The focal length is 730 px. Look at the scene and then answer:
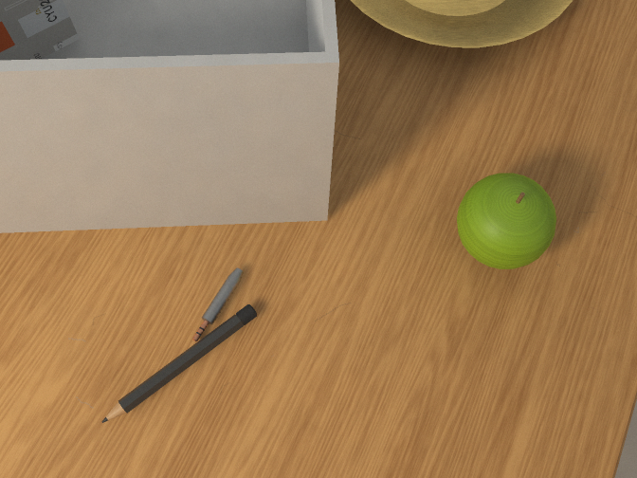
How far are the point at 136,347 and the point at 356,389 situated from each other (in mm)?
136

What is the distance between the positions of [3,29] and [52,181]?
136 millimetres

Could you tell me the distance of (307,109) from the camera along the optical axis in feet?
1.168

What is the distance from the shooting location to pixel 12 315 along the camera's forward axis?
450mm

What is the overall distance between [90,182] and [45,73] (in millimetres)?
103

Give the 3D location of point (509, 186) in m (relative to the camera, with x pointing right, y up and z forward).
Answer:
(0.113, 0.031, 0.431)

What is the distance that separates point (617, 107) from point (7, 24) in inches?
16.53

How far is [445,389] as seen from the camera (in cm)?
43.8

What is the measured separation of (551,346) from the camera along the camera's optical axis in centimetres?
44.9

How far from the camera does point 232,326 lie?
0.441m

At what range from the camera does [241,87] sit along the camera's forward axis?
33.7 cm

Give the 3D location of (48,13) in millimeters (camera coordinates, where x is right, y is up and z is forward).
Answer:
(-180, 150, 491)

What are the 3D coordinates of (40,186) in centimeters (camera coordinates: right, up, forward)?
(-15.7, 3.0, 41.5)

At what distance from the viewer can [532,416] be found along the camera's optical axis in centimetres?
43.2

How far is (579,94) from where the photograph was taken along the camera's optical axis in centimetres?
52.2

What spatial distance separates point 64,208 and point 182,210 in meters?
0.069

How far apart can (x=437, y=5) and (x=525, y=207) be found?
200 millimetres

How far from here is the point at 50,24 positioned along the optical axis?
1.638 ft
